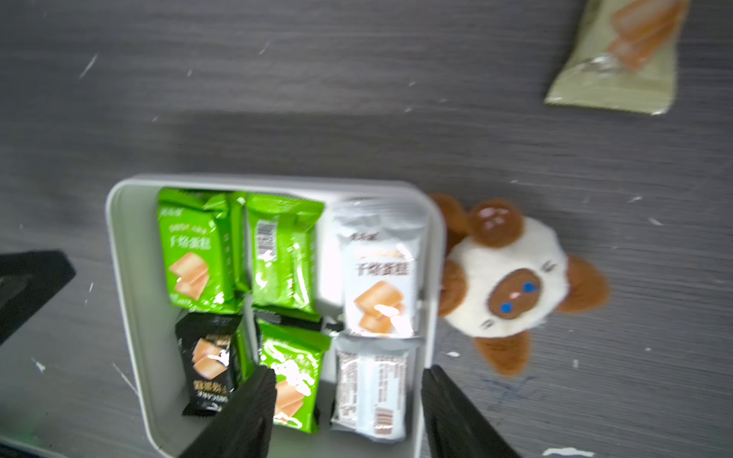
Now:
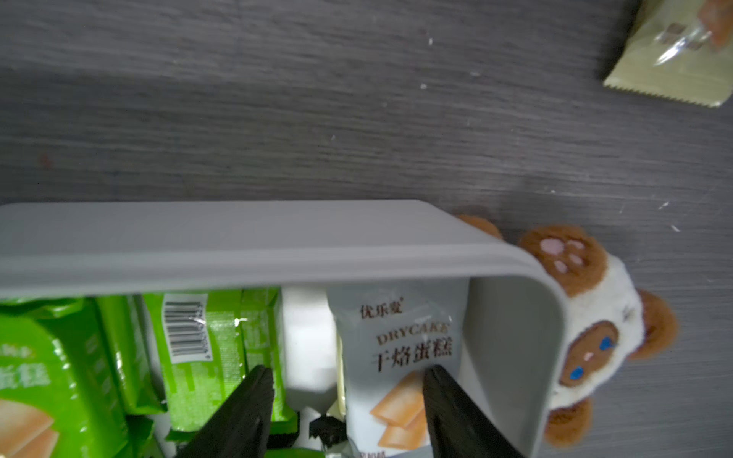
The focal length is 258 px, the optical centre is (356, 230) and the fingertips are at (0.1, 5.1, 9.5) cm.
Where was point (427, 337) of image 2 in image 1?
[392, 260]
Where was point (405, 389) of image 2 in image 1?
[376, 290]
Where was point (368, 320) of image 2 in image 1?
[354, 242]
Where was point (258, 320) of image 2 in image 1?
[301, 239]
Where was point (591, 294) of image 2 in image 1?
[513, 247]
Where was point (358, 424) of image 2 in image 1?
[347, 311]
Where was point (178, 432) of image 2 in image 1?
[256, 304]
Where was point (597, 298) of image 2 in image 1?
[518, 250]
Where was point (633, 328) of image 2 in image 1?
[556, 280]
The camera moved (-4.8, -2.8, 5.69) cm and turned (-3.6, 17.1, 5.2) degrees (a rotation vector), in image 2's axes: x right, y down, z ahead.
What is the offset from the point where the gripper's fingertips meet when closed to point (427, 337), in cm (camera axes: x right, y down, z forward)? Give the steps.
Match in image 1: (392, 260)
Lens distortion: small
Without the rotation = (392, 260) rotated by (3.6, -17.1, -5.2) degrees = (316, 244)
Parallax in x = 316 - 427 = -111 px
Pixels from centre = 316 - 356 = -40 px
Depth = (focal length * move right - pixels from centre * move ahead) / parallax = (258 * (-4.8) - (-40) * 5.69) / (-111) = (-1238.4 - (-227.6)) / (-111) = -1010.8 / (-111) = 9.1 cm
Right of the camera ≈ 2.5 cm
Down from the camera ≈ 3.5 cm
From the fingertips = (right, down, depth) - fingertips = (2.5, 3.5, 9.1) - (0.1, 5.1, 9.5) = (2.4, -1.6, -0.4) cm
Would closing now pinch that exact spot? maybe
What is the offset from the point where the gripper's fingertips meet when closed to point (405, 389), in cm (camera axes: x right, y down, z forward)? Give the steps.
Match in image 1: (376, 290)
Lens distortion: small
Without the rotation = (376, 290) rotated by (3.6, -17.1, -5.2) degrees = (303, 275)
Parallax in y = 275 - 389 = -114 px
Pixels from centre = 275 - 230 = 45 px
Depth = (focal length * move down - pixels from centre * move ahead) / parallax = (258 * (-2.8) - 45 * 5.69) / (-114) = (-722.4 - 256.05) / (-114) = -978.45 / (-114) = 8.6 cm
Right of the camera ≈ 1.6 cm
Down from the camera ≈ 5.0 cm
From the fingertips = (right, down, depth) - fingertips = (1.6, 5.0, 8.6) - (0.1, 5.1, 9.5) = (1.5, -0.1, -0.9) cm
Would closing now pinch that exact spot? yes
